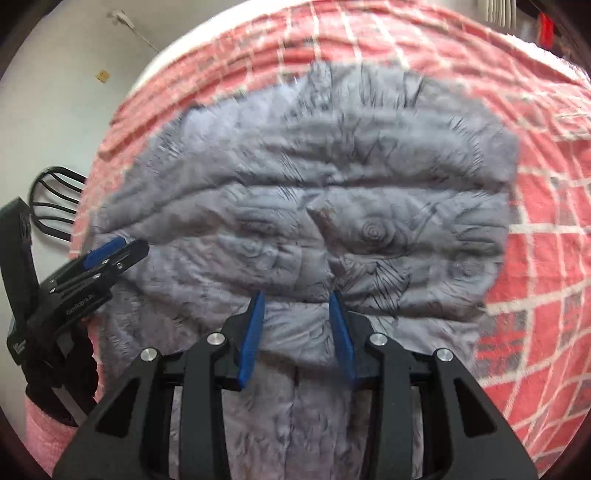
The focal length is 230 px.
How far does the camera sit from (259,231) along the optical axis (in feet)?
0.42

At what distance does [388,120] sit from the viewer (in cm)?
12.0

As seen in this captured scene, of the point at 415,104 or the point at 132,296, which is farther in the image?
the point at 132,296

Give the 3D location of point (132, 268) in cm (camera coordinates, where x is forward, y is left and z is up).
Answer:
(18.9, 16.9, -2.6)

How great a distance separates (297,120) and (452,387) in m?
0.17

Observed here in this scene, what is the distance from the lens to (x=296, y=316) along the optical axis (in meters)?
0.12

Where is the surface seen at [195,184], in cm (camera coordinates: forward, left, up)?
(15.6, 7.6, 4.4)

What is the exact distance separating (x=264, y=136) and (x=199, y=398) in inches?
6.04

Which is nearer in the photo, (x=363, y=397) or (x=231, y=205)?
(x=363, y=397)

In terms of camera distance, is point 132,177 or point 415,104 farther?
point 132,177

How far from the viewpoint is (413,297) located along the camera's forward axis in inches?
4.20

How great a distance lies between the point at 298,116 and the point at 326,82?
46 millimetres

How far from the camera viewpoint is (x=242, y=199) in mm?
135

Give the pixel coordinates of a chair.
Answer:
[55, 203]

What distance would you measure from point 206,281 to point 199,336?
0.163 feet

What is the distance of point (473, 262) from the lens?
9.6 centimetres

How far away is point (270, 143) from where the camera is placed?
0.465 ft

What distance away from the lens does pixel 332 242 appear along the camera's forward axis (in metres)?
0.12
